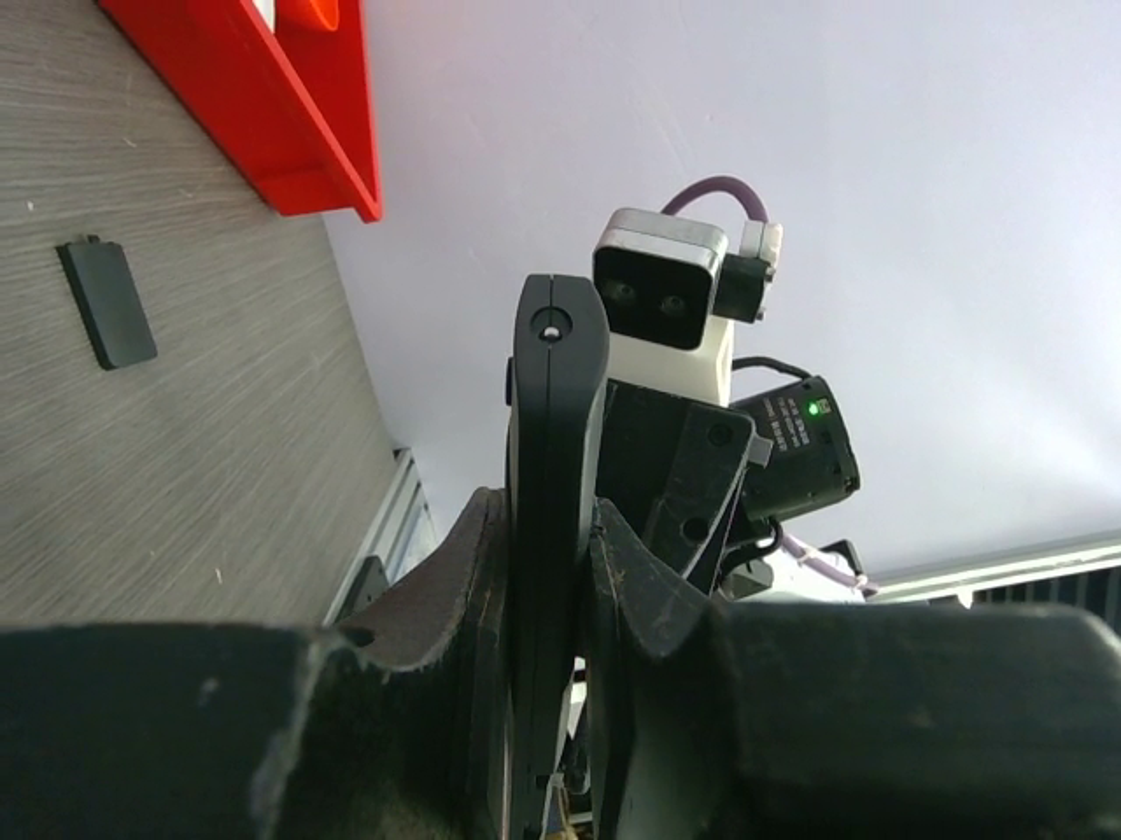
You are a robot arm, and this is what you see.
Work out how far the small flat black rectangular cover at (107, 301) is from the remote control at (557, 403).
30.4 cm.
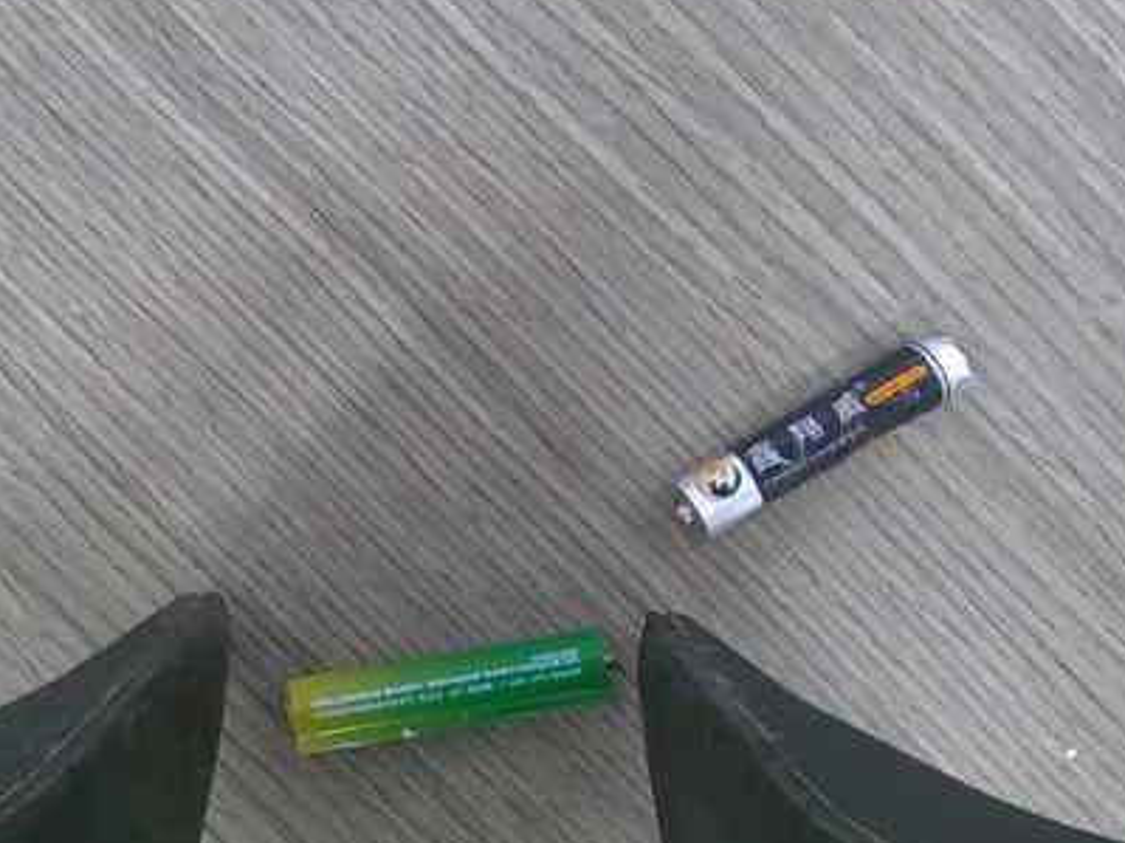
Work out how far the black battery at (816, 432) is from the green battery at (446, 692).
5.9 cm.
